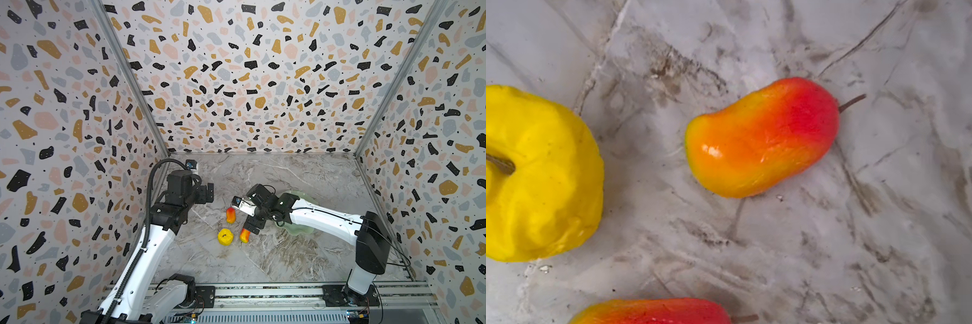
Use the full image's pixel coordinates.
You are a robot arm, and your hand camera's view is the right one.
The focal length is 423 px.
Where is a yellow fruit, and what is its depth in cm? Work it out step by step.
Position in the image: (512, 172)
Endpoints: (512, 88), (512, 261)
Size in pixels = 261 − 88 = 173 px
Real size ≈ 6.0 cm
Depth = focal length × real size / size in pixels = 423 × 6.0 / 173 = 14.7 cm
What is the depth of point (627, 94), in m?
0.226
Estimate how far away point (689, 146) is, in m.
0.195
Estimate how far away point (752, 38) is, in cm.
24.1
